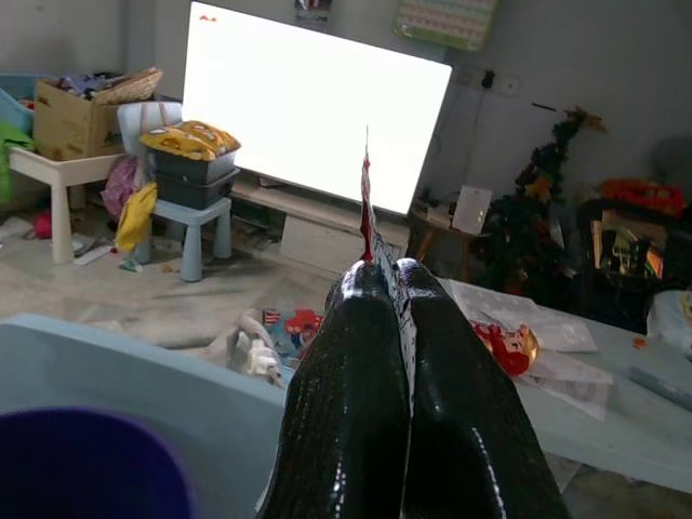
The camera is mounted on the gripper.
Is distance camera to point (150,383) smaller than 900 millimeters? Write 1 for yes and 0 for no.
1
Tell me how far into the scene point (105,370) sits, measured from the camera. Answer in millimeters. Just the number.
467
What's the distance between point (150,383) and point (105,370) in millimeters? Just the number.
51
Which sits in front relative to the camera, point (642,476) or point (64,358)?
point (64,358)
If I'm looking through this camera, how far away is point (120,411) in millimeters? Just the number.
473
In this picture, how far from the camera is point (25,371) in millimeters? Just the number.
476
